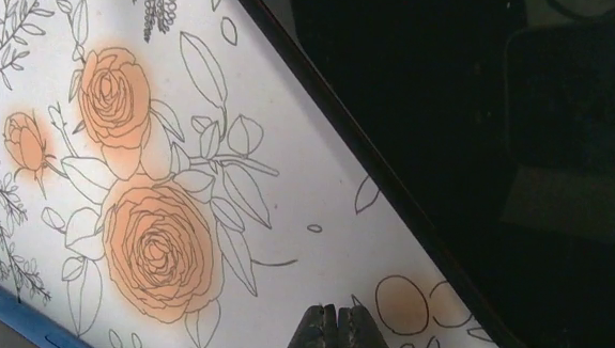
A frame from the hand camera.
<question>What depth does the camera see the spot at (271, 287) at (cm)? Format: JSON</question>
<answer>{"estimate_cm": 10.8}</answer>
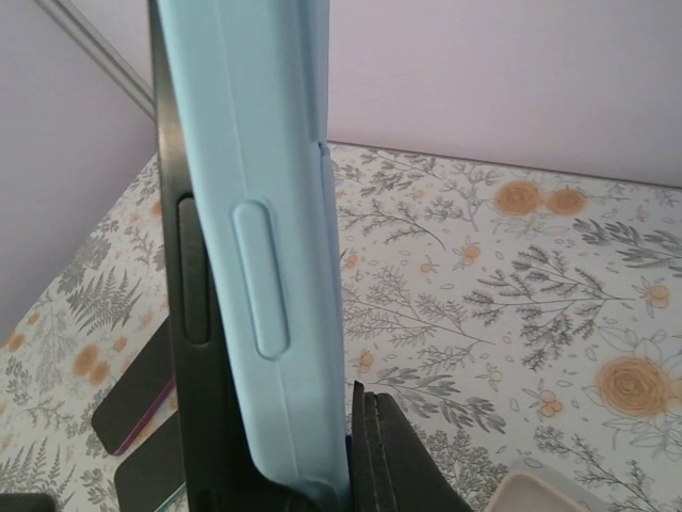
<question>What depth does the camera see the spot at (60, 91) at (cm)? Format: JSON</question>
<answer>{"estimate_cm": 68.8}</answer>
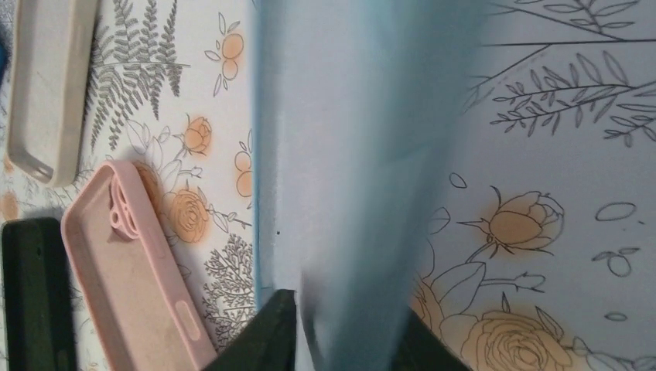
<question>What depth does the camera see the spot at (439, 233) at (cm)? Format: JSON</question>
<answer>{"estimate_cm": 10.7}</answer>
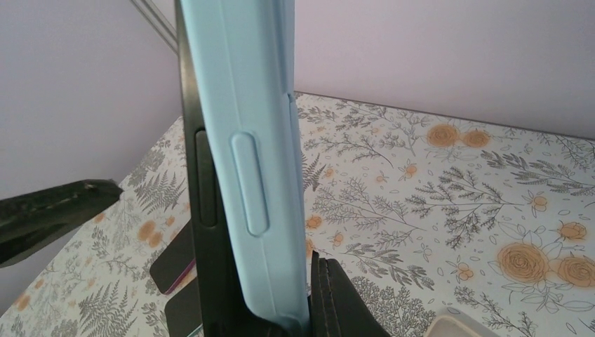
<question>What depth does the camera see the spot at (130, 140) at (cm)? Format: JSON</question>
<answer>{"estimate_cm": 73.9}</answer>
